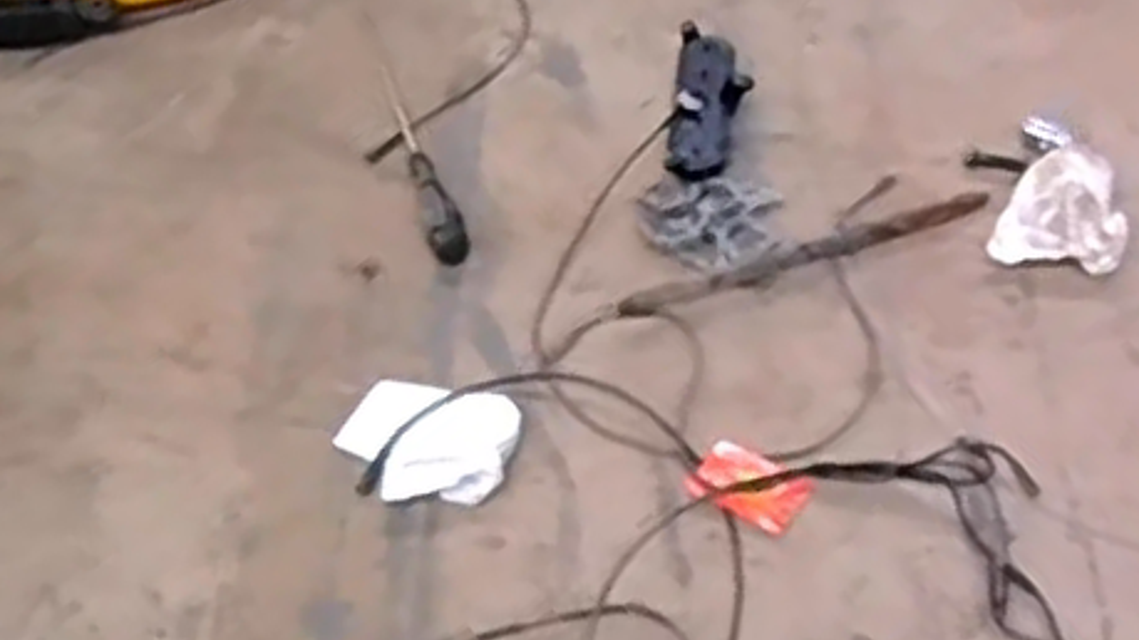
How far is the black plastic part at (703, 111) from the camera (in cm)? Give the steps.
Edge pixels: (715, 35), (693, 182)
Actual size ≈ 11.6 cm
Apparent size = sqrt((715 - 693)^2 + (182 - 35)^2) = 149 px
Focal length ≈ 1500 px
Distance = focal length * actual size / apparent size = 1500 * 11.6 / 149 = 116.8 cm
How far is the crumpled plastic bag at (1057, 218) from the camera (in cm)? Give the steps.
Edge pixels: (989, 236), (1129, 236)
Actual size ≈ 10.1 cm
Apparent size = 1129 - 989 = 140 px
Distance = focal length * actual size / apparent size = 1500 * 10.1 / 140 = 108.2 cm
